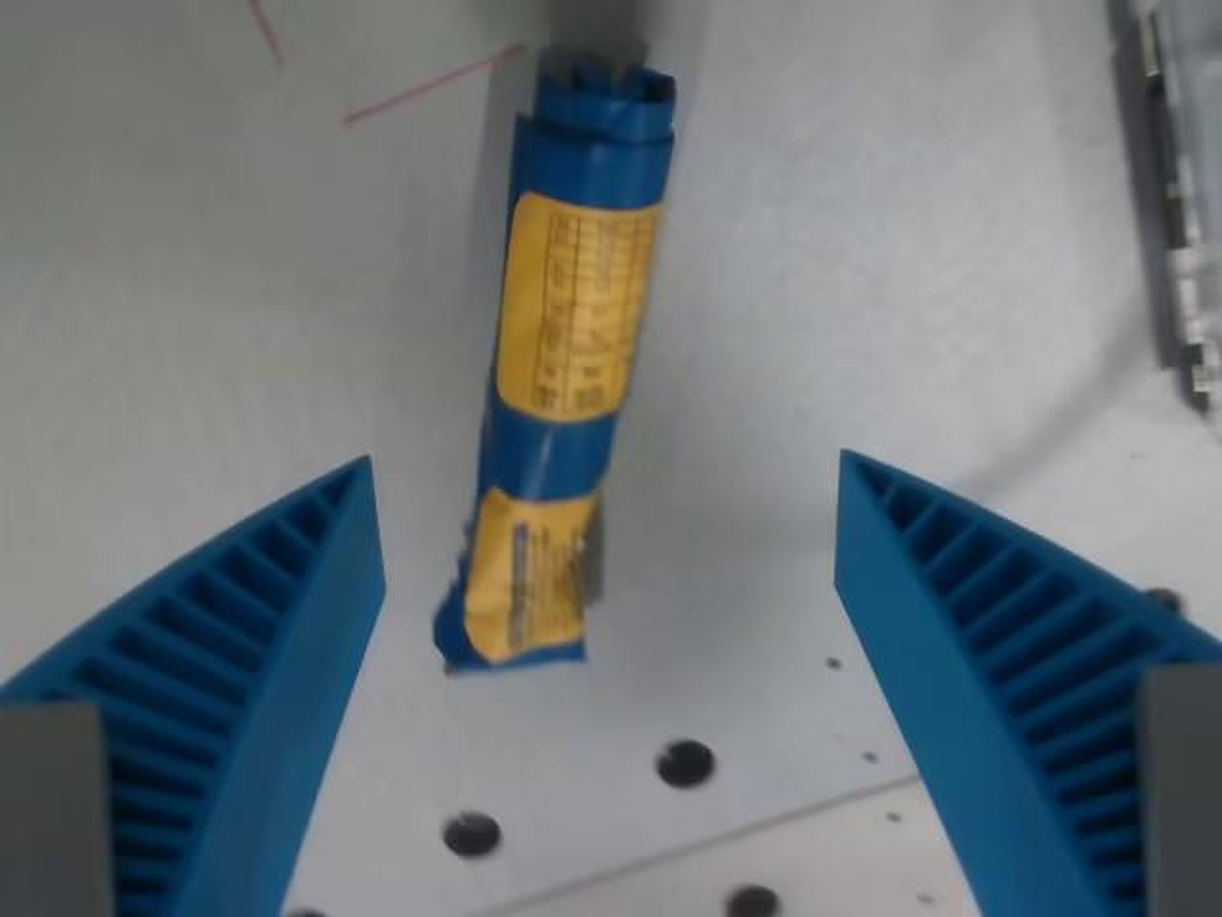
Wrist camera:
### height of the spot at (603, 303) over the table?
3.5 centimeters.

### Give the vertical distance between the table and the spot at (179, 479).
0.0 centimeters.

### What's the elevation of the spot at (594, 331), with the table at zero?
3.5 centimeters.

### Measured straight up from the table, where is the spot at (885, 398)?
0.0 centimeters.

